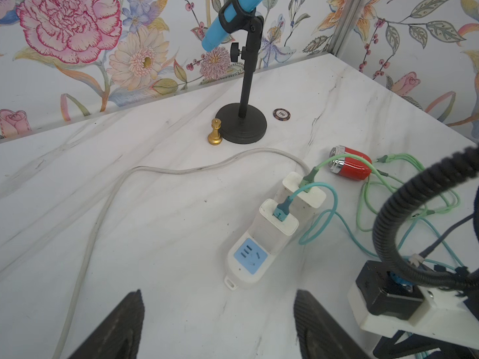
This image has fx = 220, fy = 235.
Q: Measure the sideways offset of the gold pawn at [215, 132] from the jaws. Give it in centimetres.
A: 0.9 to the left
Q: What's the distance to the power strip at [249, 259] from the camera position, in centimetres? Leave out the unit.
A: 28.5
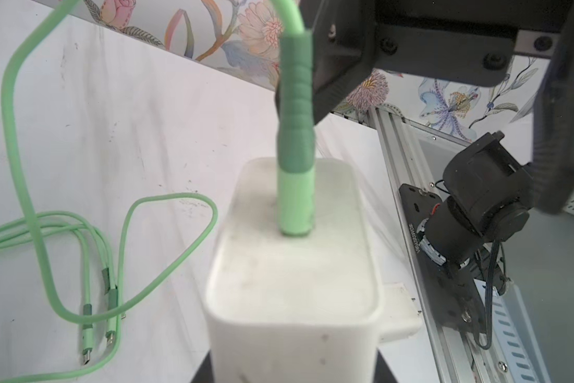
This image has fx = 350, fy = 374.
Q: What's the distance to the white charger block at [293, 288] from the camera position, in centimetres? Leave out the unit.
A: 6.0
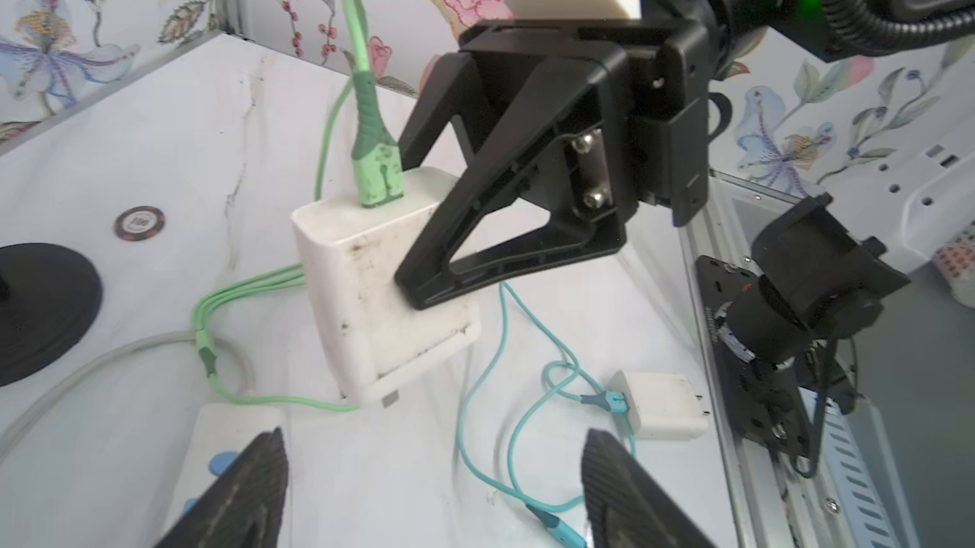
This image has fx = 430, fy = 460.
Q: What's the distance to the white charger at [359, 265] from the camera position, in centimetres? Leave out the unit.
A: 11.5
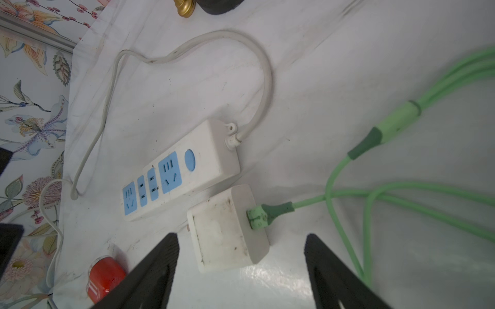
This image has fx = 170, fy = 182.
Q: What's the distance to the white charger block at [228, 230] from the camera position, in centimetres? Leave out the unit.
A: 12.9
